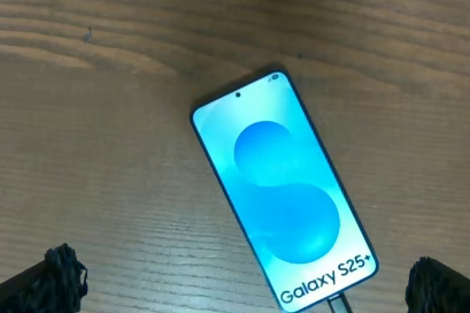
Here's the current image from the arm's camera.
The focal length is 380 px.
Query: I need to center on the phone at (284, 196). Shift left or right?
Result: right
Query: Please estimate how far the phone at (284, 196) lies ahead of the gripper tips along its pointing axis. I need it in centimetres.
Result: 14.6 centimetres
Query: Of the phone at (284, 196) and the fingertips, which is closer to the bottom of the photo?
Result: the fingertips
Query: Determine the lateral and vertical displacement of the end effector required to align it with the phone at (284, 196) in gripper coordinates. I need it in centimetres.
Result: right 2.8 centimetres; down 7.1 centimetres
